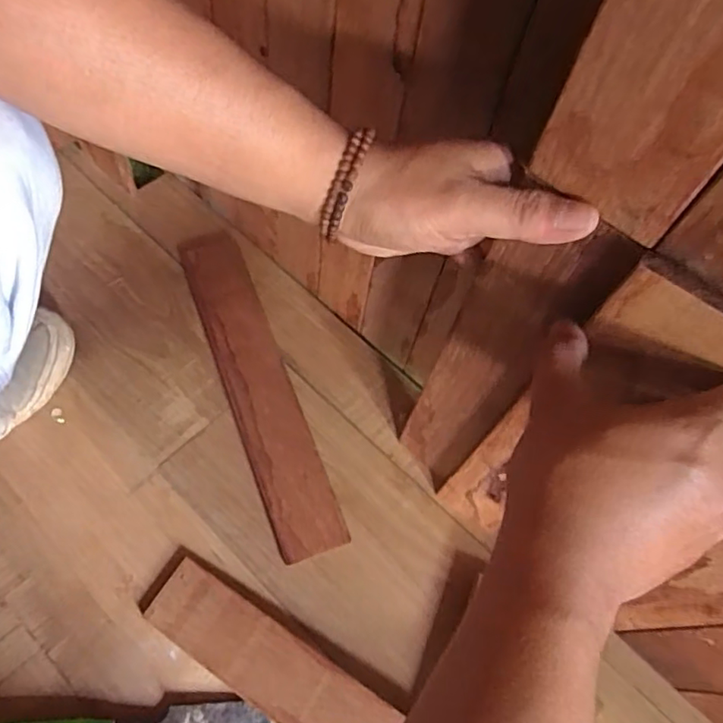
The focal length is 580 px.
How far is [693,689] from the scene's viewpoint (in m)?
0.513

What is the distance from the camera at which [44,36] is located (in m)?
0.232

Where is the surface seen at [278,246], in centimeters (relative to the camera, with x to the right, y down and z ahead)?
(-9.6, -13.0, 66.9)

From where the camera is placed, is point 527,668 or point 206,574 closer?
point 527,668

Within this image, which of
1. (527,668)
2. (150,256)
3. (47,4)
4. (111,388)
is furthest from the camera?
(150,256)

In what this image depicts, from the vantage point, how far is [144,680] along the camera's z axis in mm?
469

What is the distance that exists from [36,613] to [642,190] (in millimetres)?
557

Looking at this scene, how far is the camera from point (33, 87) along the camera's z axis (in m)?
0.246

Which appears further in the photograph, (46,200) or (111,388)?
(111,388)

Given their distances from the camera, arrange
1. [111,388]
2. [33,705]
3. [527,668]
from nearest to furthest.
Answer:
[527,668] → [33,705] → [111,388]

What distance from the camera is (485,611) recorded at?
223mm

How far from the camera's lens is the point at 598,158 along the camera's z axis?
0.834 ft

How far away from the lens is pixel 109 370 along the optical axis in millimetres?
603

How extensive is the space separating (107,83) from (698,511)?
303 mm

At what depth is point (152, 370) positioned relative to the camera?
60.7 cm

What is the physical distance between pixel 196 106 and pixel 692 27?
0.188 meters

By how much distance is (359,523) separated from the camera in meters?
0.563

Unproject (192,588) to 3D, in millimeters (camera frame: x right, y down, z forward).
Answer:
(-154, 207, 502)

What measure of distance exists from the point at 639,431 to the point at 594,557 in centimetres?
5.7

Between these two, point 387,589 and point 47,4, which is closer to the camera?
point 47,4

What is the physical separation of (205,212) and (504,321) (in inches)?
18.52

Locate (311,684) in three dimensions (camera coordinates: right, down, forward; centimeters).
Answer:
(-4.2, 27.2, 46.5)

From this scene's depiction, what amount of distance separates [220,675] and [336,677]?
98mm
